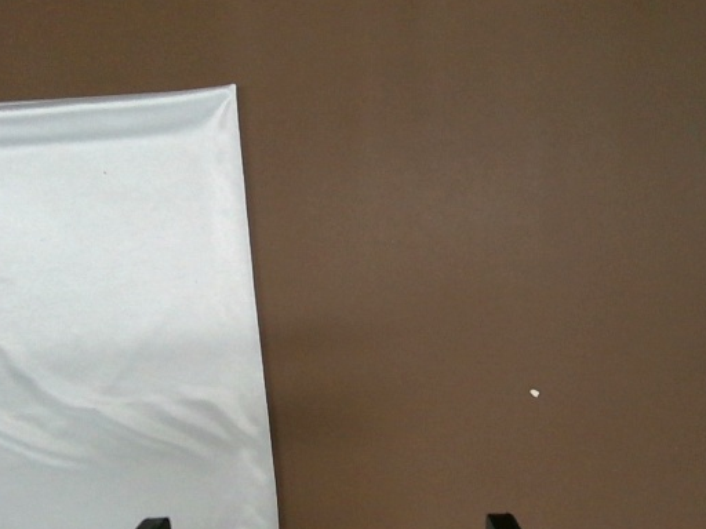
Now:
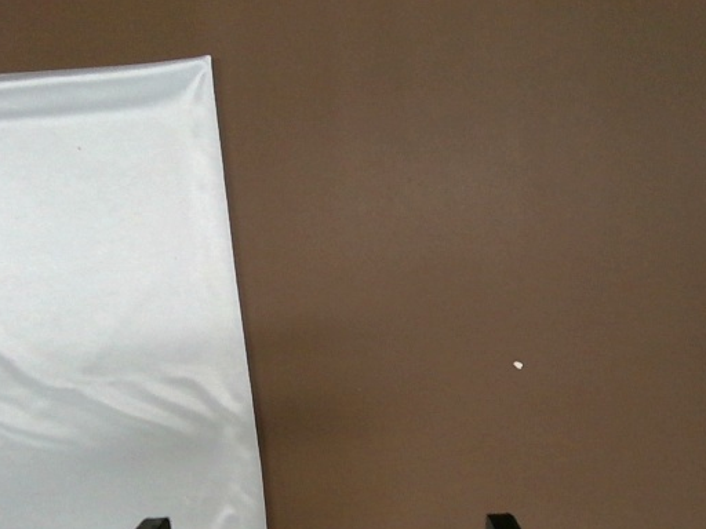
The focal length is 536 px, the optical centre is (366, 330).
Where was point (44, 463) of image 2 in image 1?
[62, 482]
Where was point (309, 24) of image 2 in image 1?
[333, 54]
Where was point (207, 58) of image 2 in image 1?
[232, 87]
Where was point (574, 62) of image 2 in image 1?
[594, 94]
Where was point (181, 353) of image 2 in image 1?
[199, 375]
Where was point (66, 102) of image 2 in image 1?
[93, 128]
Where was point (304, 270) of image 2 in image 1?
[322, 295]
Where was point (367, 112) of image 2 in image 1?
[388, 141]
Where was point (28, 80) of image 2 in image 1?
[57, 106]
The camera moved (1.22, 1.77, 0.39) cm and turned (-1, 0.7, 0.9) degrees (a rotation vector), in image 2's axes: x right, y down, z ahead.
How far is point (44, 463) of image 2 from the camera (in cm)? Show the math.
In image 1: (62, 482)
Lens distortion: small
With the camera's turn undone = (62, 482) rotated by (1, -0.7, -0.9) degrees = (57, 478)
Disparity in y = 478 - 463 = 15 px
Pixels from centre = 478 - 330 = 148 px
Depth = (focal length × move down - pixels from centre × move ahead) / disparity = (536 × 1.77 - 148 × 0.39) / 15 = (948.72 - 57.72) / 15 = 891 / 15 = 59.4 cm
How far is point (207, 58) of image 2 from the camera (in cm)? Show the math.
In image 1: (232, 87)
Lens distortion: small
With the camera's turn undone = (232, 87) rotated by (1, -0.7, -0.9) degrees = (220, 77)
Disparity in y = 77 - 58 = 19 px
Pixels from centre = 77 - 330 = -253 px
Depth = (focal length × move down - pixels from centre × move ahead) / disparity = (536 × 1.77 - (-253) × 0.39) / 19 = (948.72 - (-98.67)) / 19 = 1047.39 / 19 = 55.1 cm
